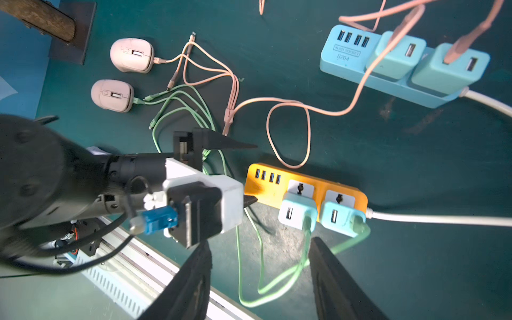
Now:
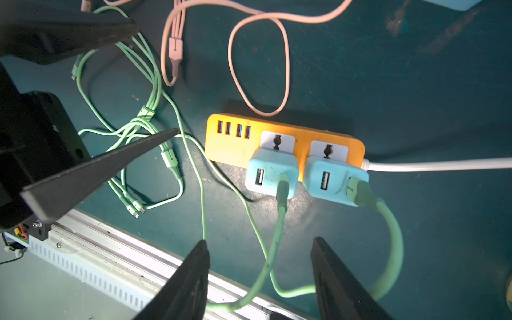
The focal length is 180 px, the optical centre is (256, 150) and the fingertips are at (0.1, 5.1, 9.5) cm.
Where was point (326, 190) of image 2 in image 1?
[335, 223]
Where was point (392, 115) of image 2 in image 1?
[388, 175]
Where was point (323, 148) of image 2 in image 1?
[335, 196]
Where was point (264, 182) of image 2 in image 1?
[292, 218]
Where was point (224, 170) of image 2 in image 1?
[255, 207]
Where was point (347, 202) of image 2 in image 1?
[349, 234]
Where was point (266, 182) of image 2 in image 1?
[293, 218]
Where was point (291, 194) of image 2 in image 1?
[313, 227]
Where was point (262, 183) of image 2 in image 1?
[290, 218]
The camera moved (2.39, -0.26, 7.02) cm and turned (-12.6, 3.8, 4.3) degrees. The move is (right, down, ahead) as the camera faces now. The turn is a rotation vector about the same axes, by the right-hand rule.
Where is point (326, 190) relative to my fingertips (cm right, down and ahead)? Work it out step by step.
Same point in image 1: (335, 223)
Lens distortion: small, but non-square pixels can throw off triangulation
Depth ≈ 14.1 cm
Right of the camera ≈ 5.5 cm
Down from the camera ≈ 2.9 cm
Offset = (right, down, depth) − fingertips = (5.5, 2.9, 14.1) − (0.1, 5.1, 9.5) = (5.4, -2.2, 4.6) cm
Between the fingers? no
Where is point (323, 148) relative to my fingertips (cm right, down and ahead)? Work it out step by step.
Same point in image 1: (335, 196)
Lens distortion: small
Corrected for the turn = (335, 196) rotated by (12.6, -3.8, -4.3) degrees = (321, 150)
Parallax in x = 321 − 323 = -2 px, too small to triangulate
Depth ≈ 16.1 cm
Right of the camera = (x − centre x) × depth ÷ focal length = (323 − 256) × 16.1 ÷ 180 = 6.0 cm
Down from the camera = (y − centre y) × depth ÷ focal length = (148 − 150) × 16.1 ÷ 180 = -0.2 cm
Offset = (right, down, depth) − fingertips = (6.0, -0.2, 16.1) − (0.1, 5.1, 9.5) = (5.9, -5.3, 6.6) cm
Between the fingers? no
